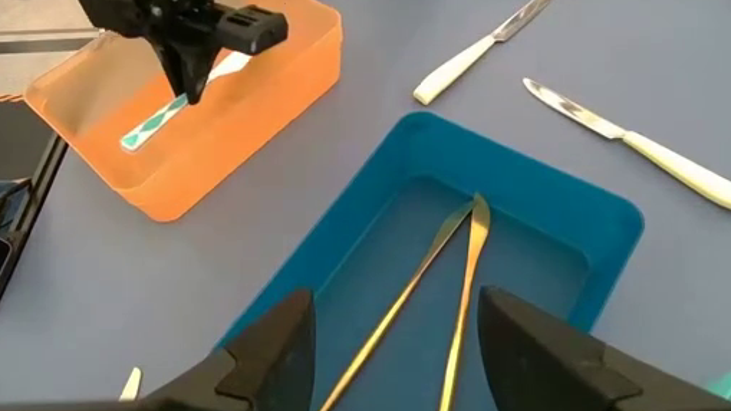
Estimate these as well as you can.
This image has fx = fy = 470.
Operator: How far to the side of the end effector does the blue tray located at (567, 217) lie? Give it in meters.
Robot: Estimate: 0.156 meters right.
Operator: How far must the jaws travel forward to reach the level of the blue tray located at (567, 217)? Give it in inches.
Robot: 9.4 inches from the fingertips.
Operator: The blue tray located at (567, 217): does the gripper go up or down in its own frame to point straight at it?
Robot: Go down.
